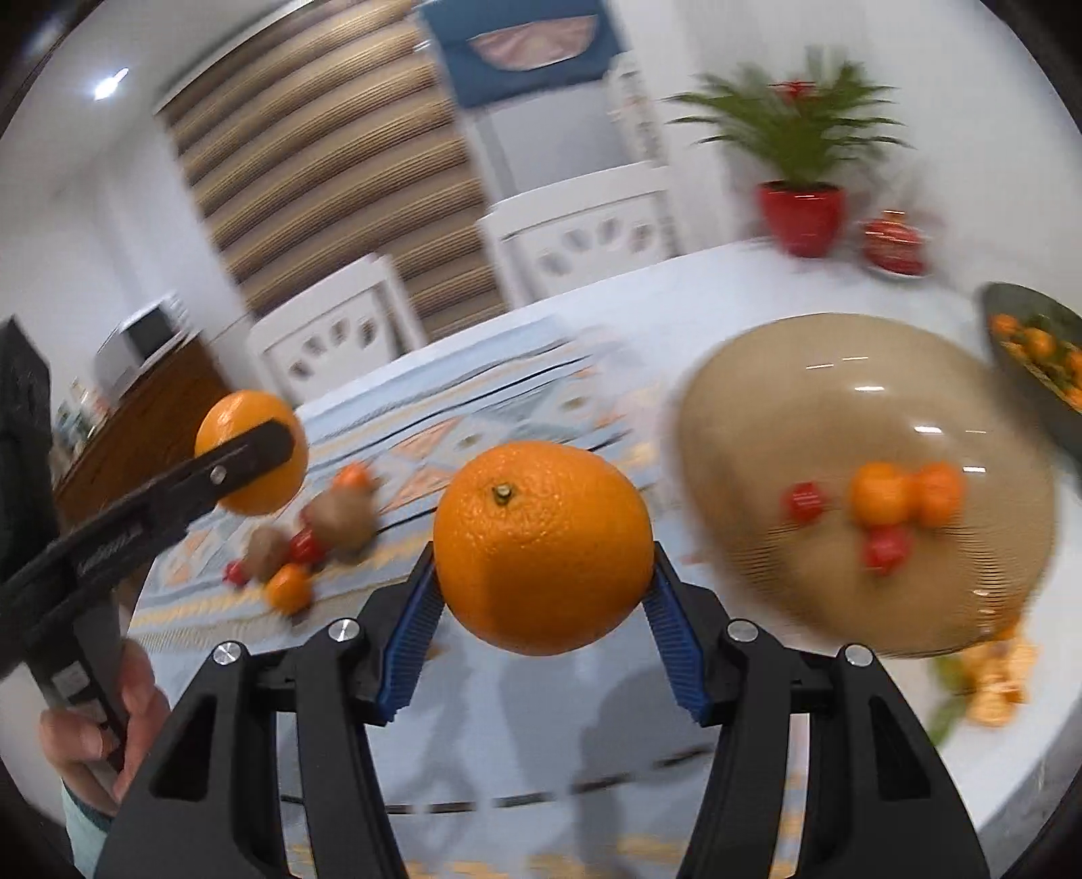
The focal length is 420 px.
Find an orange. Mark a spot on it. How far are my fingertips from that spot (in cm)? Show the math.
Where the fingertips would meet: pixel (545, 561), depth: about 12.9 cm
Orange: pixel (542, 538), depth: about 8.3 cm
Forward = object depth - fingertip depth = 8.3 - 12.9 = -4.6 cm
Right of the fingertips: about -0.1 cm
Down from the fingertips: about -1.8 cm
Straight-line distance = sqrt(forward^2 + right^2 + down^2) = sqrt((-4.6)^2 + (-0.1)^2 + (-1.8)^2) = 4.9 cm
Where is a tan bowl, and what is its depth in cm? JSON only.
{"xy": [813, 398], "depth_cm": 27.2}
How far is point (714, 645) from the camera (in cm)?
7.2
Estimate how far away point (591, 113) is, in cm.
87.5
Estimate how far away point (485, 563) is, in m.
0.08
